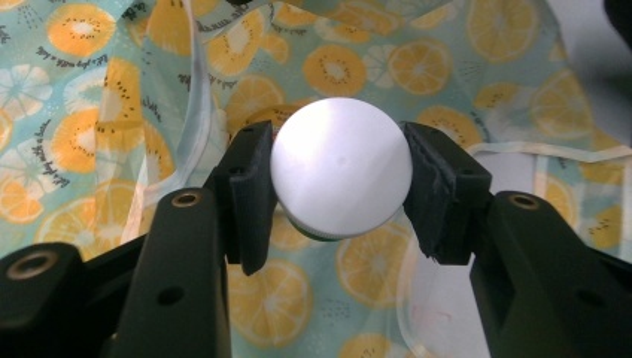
Query: What's the camera depth reading for the spot at pixel (531, 44)?
Result: 20.3 centimetres.
Query: Quick one: depth of the white-lid jar @ (340, 167)?
Result: 8.3 centimetres.
Query: Is the distance from the camera to the spot at pixel (345, 29) greater than the distance to the spot at pixel (35, 155)? Write 1 for yes and 0 for no.
Result: 1
Query: Quick check: how far is the white-lid jar @ (340, 167) from the spot at pixel (345, 29)?
Result: 21.3 centimetres.
Query: i need the depth for the spot at pixel (76, 328)
Result: 5.5 centimetres.
Query: what is distance of the spot at pixel (443, 69) to the camera
Result: 24.9 centimetres.
Query: i need the depth for the spot at pixel (488, 81)
Result: 23.1 centimetres.
Query: What depth would a depth sensor at the camera report for the spot at pixel (306, 58)?
Result: 24.8 centimetres.
